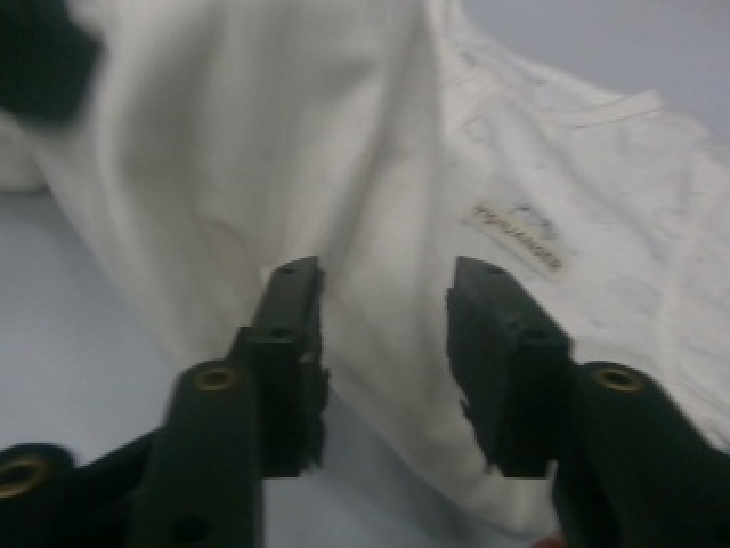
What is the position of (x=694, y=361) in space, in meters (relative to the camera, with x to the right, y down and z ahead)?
(0.103, 0.028, 0.161)

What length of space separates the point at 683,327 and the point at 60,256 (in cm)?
20.8

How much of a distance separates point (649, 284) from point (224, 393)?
161 millimetres

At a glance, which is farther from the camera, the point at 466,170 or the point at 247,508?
the point at 466,170

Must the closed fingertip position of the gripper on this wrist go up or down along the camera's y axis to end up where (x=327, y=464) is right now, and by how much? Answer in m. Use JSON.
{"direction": "down", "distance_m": 0.044}

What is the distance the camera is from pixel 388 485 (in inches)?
5.27

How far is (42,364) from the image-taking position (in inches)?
5.52

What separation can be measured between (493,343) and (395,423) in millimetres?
52

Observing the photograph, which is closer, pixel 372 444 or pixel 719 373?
pixel 372 444

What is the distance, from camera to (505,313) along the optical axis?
3.18 inches

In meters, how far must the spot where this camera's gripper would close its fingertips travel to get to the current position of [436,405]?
0.03

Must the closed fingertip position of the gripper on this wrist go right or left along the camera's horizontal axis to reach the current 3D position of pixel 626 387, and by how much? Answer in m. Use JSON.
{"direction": "right", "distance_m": 0.034}

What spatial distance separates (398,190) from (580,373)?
62 mm

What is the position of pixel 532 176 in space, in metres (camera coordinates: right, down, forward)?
(0.066, -0.038, 0.201)

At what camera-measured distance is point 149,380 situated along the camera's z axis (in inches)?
5.57

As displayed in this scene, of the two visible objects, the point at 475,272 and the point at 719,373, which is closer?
the point at 475,272

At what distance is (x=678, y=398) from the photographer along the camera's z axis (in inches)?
6.05

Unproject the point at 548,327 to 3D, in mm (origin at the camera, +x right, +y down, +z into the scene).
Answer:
(28, 8, 77)

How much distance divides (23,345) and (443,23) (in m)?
0.24

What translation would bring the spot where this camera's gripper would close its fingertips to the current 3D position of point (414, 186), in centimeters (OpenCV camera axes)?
(0.9, -2.9, 0.7)

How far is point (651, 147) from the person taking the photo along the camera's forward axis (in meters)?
0.21

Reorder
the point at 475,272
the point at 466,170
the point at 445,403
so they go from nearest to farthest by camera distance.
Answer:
the point at 475,272 → the point at 445,403 → the point at 466,170

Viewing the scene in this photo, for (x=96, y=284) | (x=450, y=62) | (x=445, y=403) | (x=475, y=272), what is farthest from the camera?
(x=450, y=62)

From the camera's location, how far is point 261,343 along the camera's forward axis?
0.239ft

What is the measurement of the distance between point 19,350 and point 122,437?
0.04 meters

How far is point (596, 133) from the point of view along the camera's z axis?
0.721ft

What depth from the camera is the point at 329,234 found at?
0.379ft
